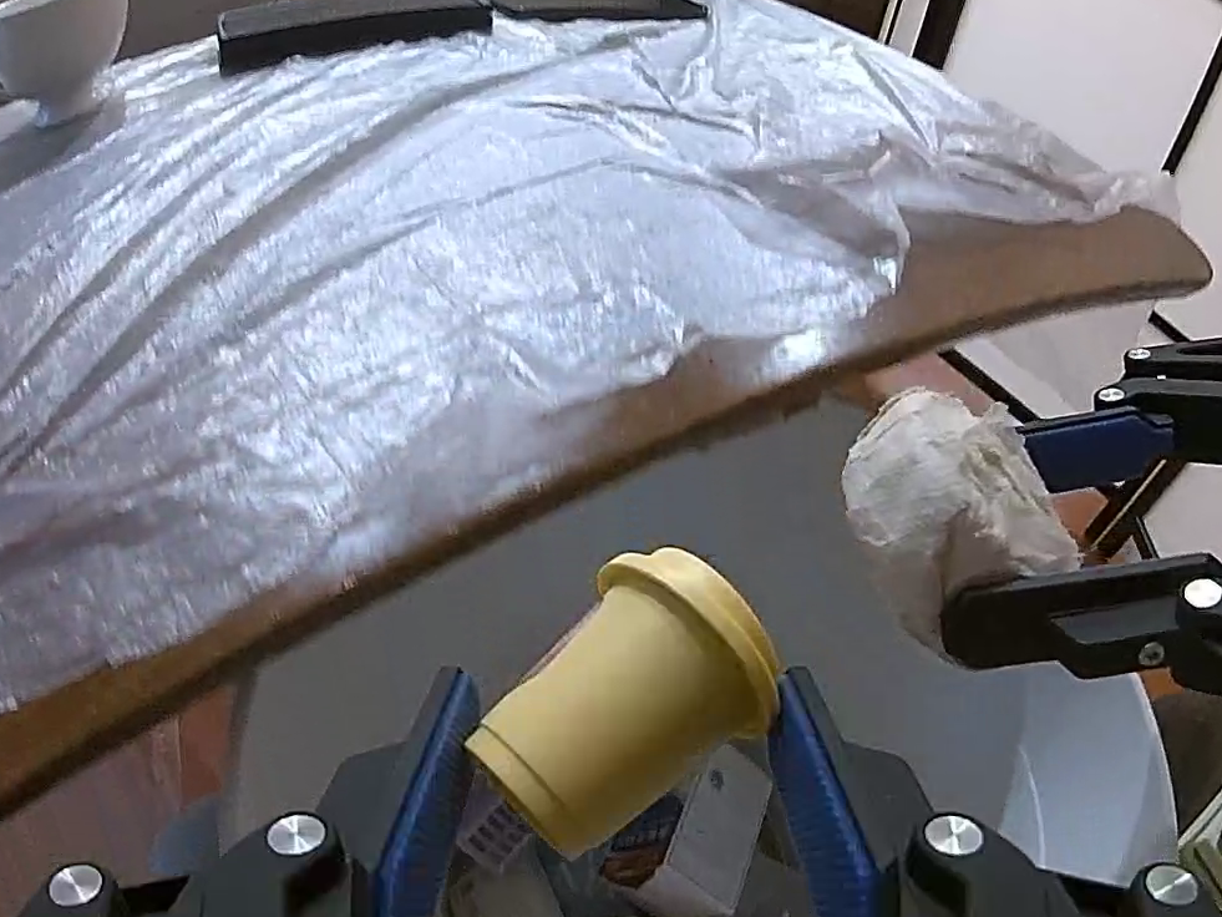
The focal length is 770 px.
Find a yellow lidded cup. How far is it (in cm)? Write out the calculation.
Position in the image: (628, 702)
Opposite edges: (503, 797), (745, 601)
Size in the image = √((745 - 503)² + (797 - 601)²) = 311 px
Real size ≈ 4.3 cm
Distance from the camera = focal length · real size / size in the image = 770 · 4.3 / 311 = 10.6 cm
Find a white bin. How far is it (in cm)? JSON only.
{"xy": [1012, 768], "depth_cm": 26.3}
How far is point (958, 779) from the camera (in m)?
0.284
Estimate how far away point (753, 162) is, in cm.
27.9
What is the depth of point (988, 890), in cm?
6.4
